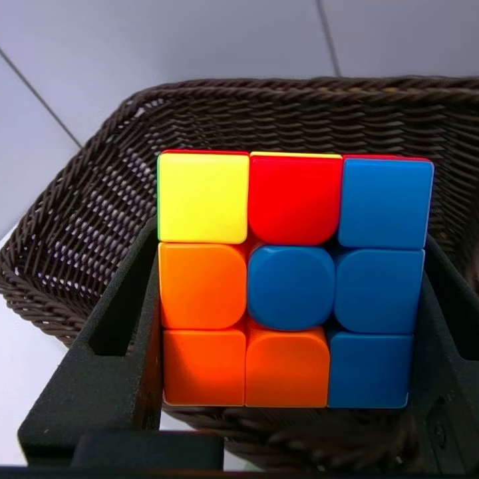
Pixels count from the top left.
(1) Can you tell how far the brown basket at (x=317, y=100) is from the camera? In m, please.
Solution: 0.258 metres
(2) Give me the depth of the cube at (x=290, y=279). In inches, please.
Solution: 3.8 inches
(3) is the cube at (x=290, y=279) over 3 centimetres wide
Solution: No
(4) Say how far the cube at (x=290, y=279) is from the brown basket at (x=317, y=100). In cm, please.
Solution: 19.1 centimetres
